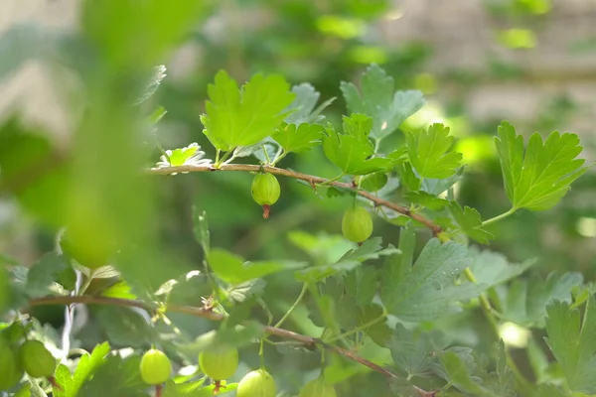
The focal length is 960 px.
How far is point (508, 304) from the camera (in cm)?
53.1
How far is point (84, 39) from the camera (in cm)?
26.9
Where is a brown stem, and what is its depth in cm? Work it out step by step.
Pixel: (217, 319)
Endpoints: (29, 301), (434, 393)
Size in the image = √((434 - 29)² + (393 - 301)²) = 415 px
True size ≈ 17.4 cm
Distance from the camera = focal length × true size / size in the image = 960 × 17.4 / 415 = 40.3 cm
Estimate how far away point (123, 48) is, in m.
0.263
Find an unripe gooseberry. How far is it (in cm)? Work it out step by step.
Pixel: (265, 191)
Endpoints: (264, 173), (267, 217)
Size in the image = √((267 - 264)² + (217 - 173)²) = 44 px
True size ≈ 2.0 cm
Distance from the camera = focal length × true size / size in the image = 960 × 2.0 / 44 = 43.6 cm
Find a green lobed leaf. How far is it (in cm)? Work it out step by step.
Pixel: (243, 268)
Endpoints: (209, 264), (304, 265)
Size in the image = √((304 - 209)² + (265 - 264)²) = 95 px
True size ≈ 3.5 cm
Distance from the camera = focal length × true size / size in the image = 960 × 3.5 / 95 = 35.4 cm
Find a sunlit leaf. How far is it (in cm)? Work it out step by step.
Pixel: (537, 167)
Endpoints: (500, 158), (579, 176)
Size in the image = √((579 - 500)² + (176 - 158)²) = 81 px
True size ≈ 3.8 cm
Distance from the camera = focal length × true size / size in the image = 960 × 3.8 / 81 = 45.0 cm
